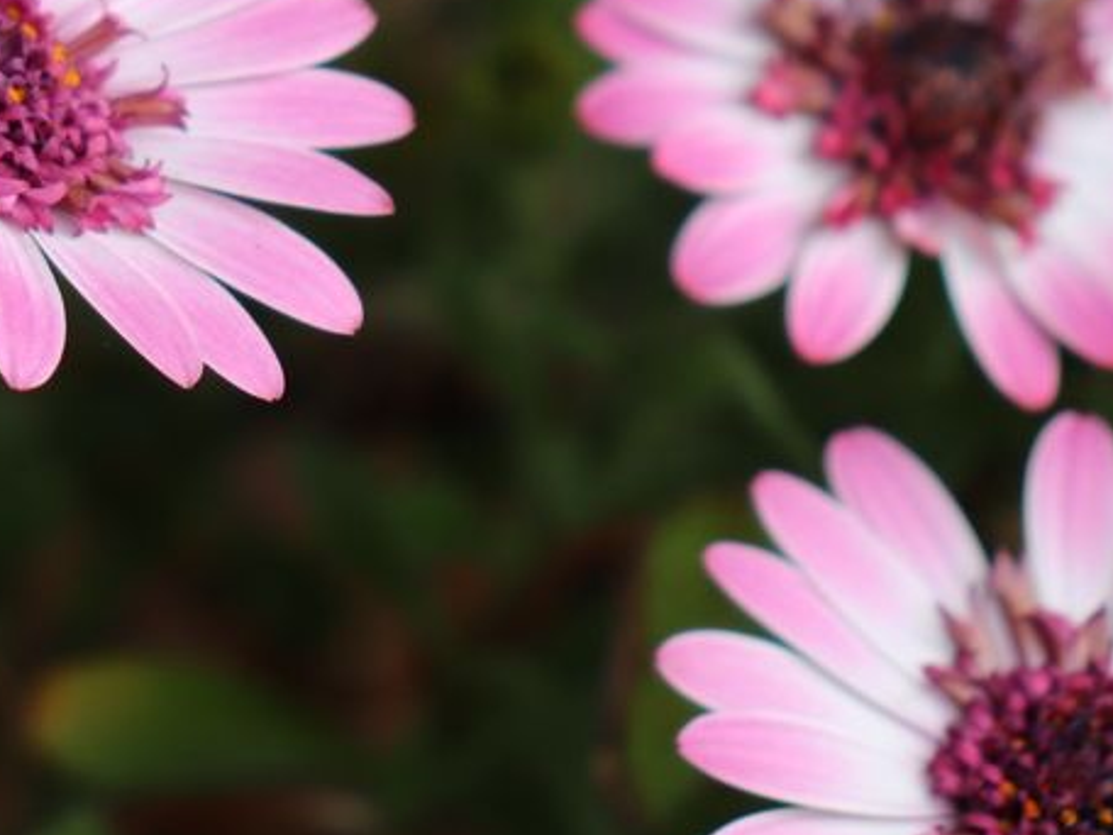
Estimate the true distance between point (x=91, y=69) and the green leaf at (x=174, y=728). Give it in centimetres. 9.1 centimeters.
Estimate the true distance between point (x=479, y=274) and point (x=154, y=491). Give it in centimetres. 4.4 centimeters.
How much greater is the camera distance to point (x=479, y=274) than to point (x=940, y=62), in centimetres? 6.4 centimeters.
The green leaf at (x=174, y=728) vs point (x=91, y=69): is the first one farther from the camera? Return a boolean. True
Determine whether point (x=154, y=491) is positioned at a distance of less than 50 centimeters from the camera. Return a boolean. True
